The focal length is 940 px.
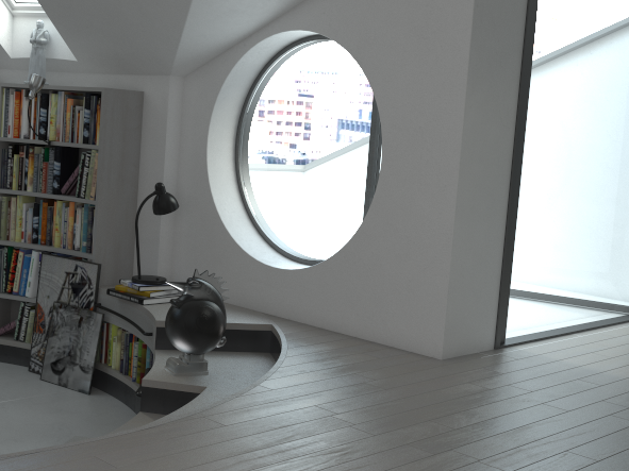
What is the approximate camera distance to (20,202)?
22.1 ft

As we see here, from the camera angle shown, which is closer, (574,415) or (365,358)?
(574,415)

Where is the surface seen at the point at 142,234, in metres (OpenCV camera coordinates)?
(-1.21, -0.01, 6.57)

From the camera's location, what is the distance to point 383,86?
5300mm

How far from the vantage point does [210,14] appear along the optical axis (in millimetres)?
5521

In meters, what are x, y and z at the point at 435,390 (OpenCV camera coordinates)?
(0.56, 0.72, 4.46)

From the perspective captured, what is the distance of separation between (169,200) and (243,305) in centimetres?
83

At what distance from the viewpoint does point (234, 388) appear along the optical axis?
4.81 m

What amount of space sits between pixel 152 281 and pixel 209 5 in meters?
1.79

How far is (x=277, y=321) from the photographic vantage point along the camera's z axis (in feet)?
18.8

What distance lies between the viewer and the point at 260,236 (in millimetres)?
6321

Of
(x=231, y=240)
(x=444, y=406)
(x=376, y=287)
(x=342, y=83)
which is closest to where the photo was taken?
(x=444, y=406)

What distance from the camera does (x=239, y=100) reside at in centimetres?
637

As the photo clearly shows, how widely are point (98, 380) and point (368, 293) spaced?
2132 millimetres

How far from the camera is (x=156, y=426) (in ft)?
11.7

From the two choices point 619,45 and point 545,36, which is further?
point 545,36

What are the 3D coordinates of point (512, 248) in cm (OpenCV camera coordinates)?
(113, 7, 556)

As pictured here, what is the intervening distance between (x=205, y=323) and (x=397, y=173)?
1.34 metres

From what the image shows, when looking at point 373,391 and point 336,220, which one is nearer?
point 373,391

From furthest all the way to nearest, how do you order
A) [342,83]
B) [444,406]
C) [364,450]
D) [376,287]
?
[342,83]
[376,287]
[444,406]
[364,450]

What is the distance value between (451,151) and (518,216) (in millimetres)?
24093

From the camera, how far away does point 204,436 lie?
3496 mm

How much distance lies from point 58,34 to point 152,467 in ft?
14.5
